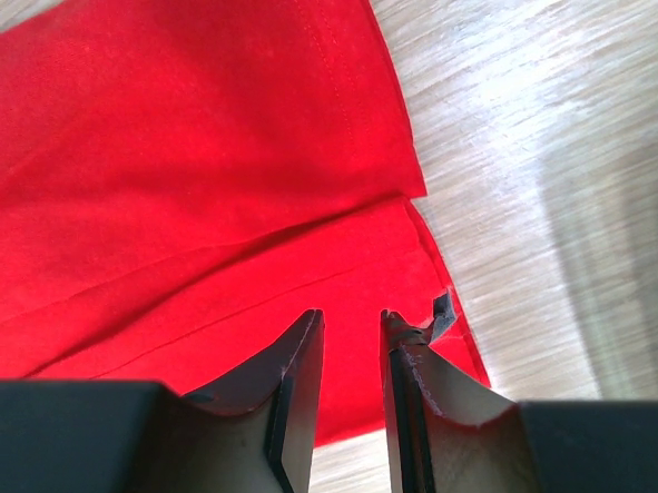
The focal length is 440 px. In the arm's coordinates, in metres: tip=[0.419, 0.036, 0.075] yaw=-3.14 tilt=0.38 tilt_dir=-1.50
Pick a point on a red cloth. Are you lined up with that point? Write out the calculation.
Red cloth: at (212, 177)
Going straight down, the gripper lands at: (355, 245)
Offset right in the picture: about -0.061 m
Offset up in the picture: about 0.032 m
Picture right, in the arm's axes = (cos(yaw), sin(yaw)) = (cos(-3.14), sin(-3.14)) = (-1.000, -0.002)
Picture up, in the arm's axes = (-sin(yaw), cos(yaw)) = (0.002, -1.000)
Move = offset right * picture right + offset up * picture up = -0.061 * (-1.000, -0.002) + 0.032 * (0.002, -1.000) = (0.061, -0.032) m
New position = tip + move = (0.419, 0.036) + (0.061, -0.032) = (0.480, 0.004) m
Length of the move = sqrt(0.061^2 + (-0.032)^2) = 0.069 m
Lined up (within 0.02 m)? 0.069 >= 0.02, so no
